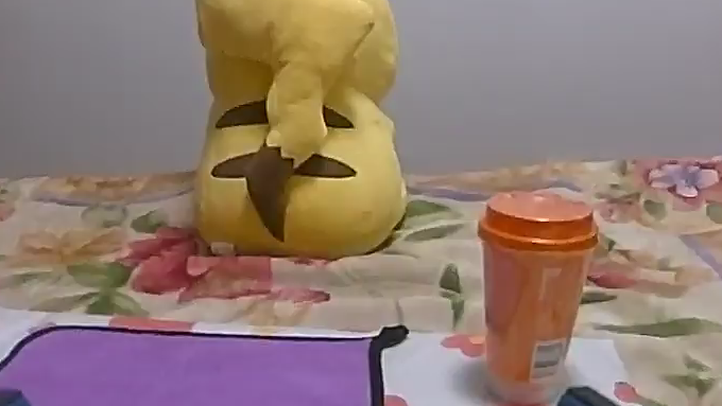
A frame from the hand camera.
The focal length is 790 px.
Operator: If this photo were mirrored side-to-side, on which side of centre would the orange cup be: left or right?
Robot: left
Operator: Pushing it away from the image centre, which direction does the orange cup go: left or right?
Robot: right
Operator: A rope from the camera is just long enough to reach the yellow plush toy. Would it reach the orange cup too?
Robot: yes
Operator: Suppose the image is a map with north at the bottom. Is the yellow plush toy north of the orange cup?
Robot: no
